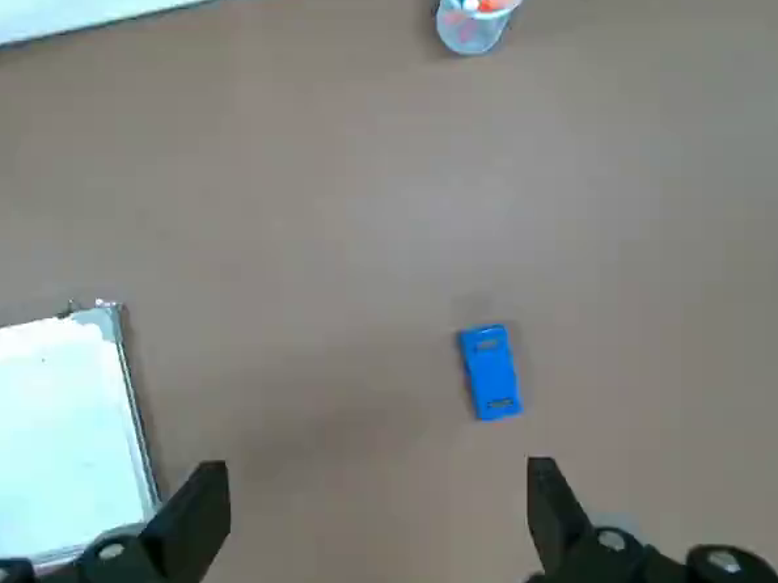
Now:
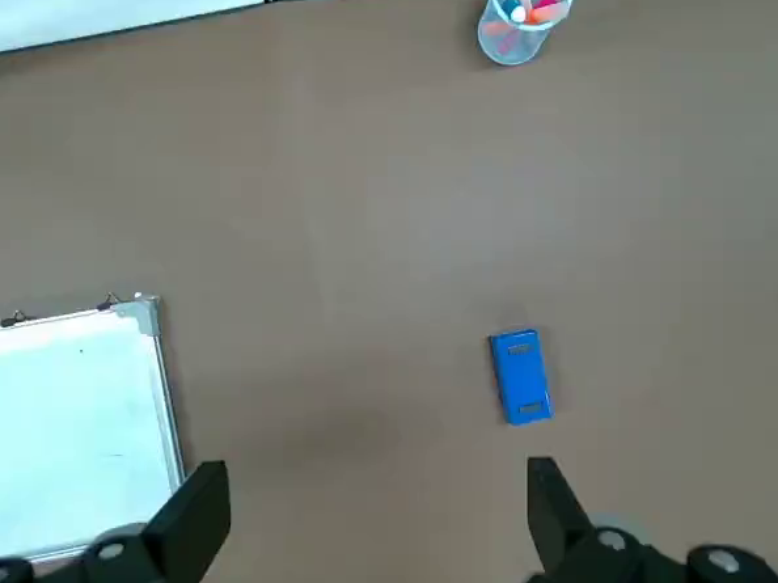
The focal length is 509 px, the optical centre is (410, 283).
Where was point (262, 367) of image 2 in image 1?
[228, 370]
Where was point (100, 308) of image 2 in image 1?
[60, 316]
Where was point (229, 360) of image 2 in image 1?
[195, 365]
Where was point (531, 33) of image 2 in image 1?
[489, 21]
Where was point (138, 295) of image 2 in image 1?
[99, 302]
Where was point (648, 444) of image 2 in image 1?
[622, 436]
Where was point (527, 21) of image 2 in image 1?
[480, 8]
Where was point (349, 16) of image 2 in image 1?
[304, 9]
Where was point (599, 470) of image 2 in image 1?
[572, 464]
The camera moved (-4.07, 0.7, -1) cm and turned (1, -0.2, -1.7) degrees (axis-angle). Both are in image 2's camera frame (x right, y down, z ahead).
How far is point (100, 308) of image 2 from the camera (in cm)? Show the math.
In image 1: (60, 316)
Lens distortion: small
Without the rotation = (60, 316) rotated by (-1, 0.2, 1.7) degrees = (61, 314)
Parallax in x = 61 - 100 = -39 px
Pixels from centre = 61 - 410 = -349 px
Depth = (focal length × move right - pixels from centre × move ahead) / parallax = (509 × (-4.07) - (-349) × (-1)) / (-39) = (-2071.63 - 349) / (-39) = -2420.63 / (-39) = 62.1 cm
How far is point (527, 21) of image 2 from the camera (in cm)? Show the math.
In image 1: (480, 8)
Lens distortion: small
Without the rotation = (480, 8) rotated by (-1, 0.2, 1.7) degrees = (489, 21)
Parallax in x = 489 - 527 = -38 px
Pixels from centre = 489 - 410 = 79 px
Depth = (focal length × move right - pixels from centre × move ahead) / parallax = (509 × (-4.07) - 79 × (-1)) / (-38) = (-2071.63 - (-79)) / (-38) = -1992.63 / (-38) = 52.4 cm
